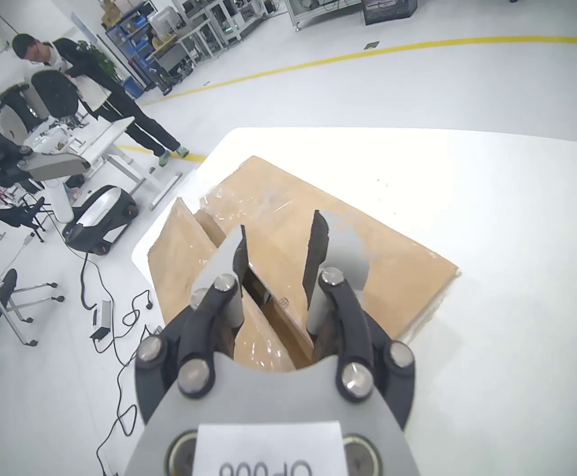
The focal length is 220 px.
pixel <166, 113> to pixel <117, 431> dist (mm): 4190
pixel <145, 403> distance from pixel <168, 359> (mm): 12
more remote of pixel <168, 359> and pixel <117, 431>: pixel <117, 431>
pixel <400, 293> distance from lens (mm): 153
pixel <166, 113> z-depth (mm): 3632
